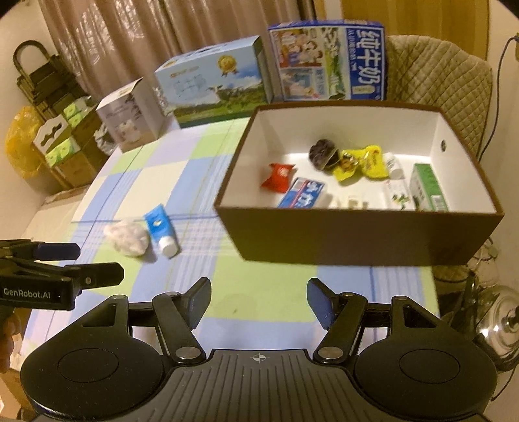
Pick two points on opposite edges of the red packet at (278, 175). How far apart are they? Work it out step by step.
Real size ≈ 5.5 cm
Endpoints: (273, 192), (283, 163)
Size in the image = sqrt((283 - 273)^2 + (192 - 163)^2) = 31 px
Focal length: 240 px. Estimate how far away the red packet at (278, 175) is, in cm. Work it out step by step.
Distance from the camera = focal length * real size / size in the image = 240 * 5.5 / 31 = 42.6 cm
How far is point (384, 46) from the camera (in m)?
0.392
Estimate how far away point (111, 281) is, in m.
0.162
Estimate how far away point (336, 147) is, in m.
0.392
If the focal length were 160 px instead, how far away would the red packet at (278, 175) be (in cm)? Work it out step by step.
Distance from the camera = focal length * real size / size in the image = 160 * 5.5 / 31 = 28.4 cm
